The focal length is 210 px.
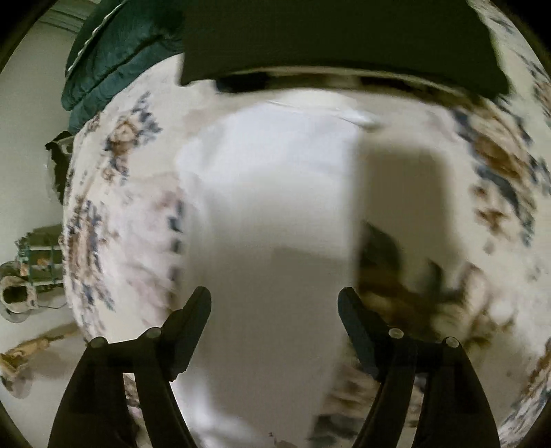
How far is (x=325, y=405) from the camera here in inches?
5.89

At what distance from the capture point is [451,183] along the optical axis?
0.402 feet

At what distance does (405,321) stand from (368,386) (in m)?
0.070

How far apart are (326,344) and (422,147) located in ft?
0.594

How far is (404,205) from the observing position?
13.7cm

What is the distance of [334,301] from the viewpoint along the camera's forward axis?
153mm

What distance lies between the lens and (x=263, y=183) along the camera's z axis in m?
0.175

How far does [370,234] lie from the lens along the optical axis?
0.147 metres

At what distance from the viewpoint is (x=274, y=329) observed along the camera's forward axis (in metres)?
0.168

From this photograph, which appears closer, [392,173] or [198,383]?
[392,173]

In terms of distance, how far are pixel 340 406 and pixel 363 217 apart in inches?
7.12

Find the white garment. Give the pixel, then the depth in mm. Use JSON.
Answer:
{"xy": [269, 180], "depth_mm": 173}

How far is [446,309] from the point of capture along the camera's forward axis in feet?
0.408

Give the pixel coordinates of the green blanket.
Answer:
(113, 51)

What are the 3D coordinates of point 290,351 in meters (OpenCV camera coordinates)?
(0.013, 0.105, 0.163)

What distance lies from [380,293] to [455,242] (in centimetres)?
7.6

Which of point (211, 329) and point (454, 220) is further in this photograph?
point (211, 329)

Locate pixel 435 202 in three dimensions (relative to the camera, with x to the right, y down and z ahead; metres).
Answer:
(0.125, -0.022, 0.129)
